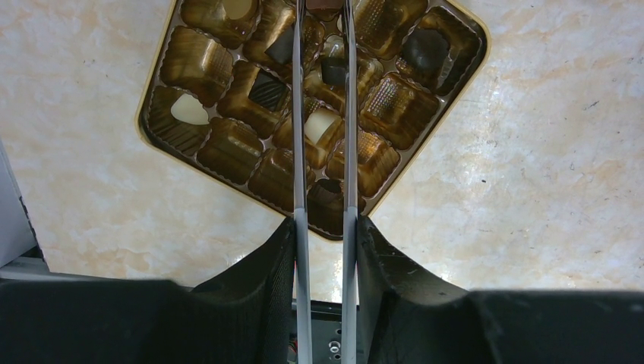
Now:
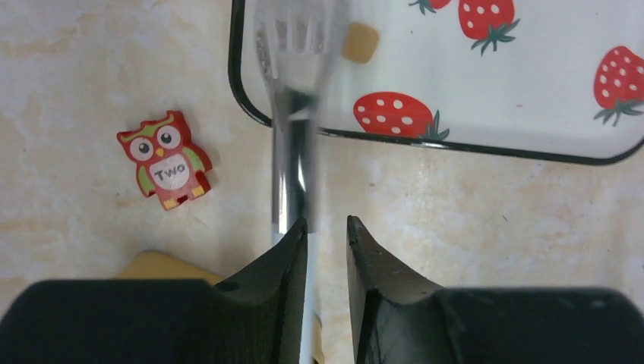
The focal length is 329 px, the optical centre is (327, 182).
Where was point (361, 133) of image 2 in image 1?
out of view
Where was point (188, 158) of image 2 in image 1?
out of view
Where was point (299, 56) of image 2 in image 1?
out of view
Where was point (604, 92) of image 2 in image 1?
out of view
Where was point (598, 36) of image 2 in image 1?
out of view
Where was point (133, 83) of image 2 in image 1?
out of view
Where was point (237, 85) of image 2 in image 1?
out of view
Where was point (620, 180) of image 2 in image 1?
out of view
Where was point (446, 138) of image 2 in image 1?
out of view
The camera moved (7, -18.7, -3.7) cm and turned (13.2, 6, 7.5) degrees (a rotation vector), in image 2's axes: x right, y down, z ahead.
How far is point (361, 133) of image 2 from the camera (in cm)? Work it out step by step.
Same point in image 1: out of view, so can't triangulate
Estimated depth ≈ 26.1 cm
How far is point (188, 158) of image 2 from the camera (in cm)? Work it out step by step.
Same point in image 1: out of view, so can't triangulate
Estimated depth ≈ 25.4 cm
